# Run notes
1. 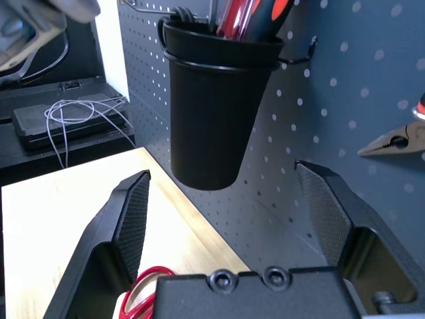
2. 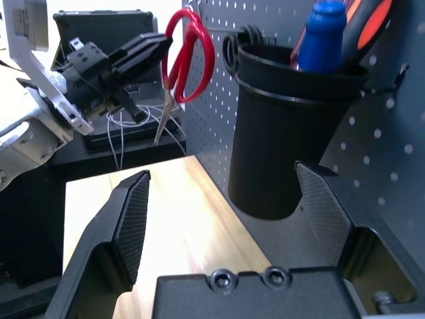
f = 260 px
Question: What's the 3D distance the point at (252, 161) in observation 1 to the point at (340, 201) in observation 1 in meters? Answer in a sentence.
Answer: Going straight from the point at (252, 161) in observation 1 to the point at (340, 201) in observation 1 covers 0.235 m.

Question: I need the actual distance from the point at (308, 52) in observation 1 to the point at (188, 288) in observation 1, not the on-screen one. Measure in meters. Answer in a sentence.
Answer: The 3D distance between the point at (308, 52) in observation 1 and the point at (188, 288) in observation 1 comes to 0.218 m.

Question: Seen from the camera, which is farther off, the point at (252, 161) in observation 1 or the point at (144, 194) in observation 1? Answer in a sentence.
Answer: Out of the point at (252, 161) in observation 1 and the point at (144, 194) in observation 1, the one further from the camera is the point at (252, 161) in observation 1.

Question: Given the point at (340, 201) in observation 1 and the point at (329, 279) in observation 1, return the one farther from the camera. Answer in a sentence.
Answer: Of the pair the point at (340, 201) in observation 1 and the point at (329, 279) in observation 1, the one farther out is the point at (340, 201) in observation 1.

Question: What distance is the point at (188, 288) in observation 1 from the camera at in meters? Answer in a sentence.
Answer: From where the picture was taken, the point at (188, 288) in observation 1 is about 0.061 m away.

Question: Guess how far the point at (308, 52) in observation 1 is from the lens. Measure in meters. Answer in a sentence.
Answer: The picture puts the point at (308, 52) in observation 1 at a depth of 0.220 m.

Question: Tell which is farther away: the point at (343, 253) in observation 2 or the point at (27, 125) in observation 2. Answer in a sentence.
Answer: Out of the point at (343, 253) in observation 2 and the point at (27, 125) in observation 2, the one further from the camera is the point at (27, 125) in observation 2.

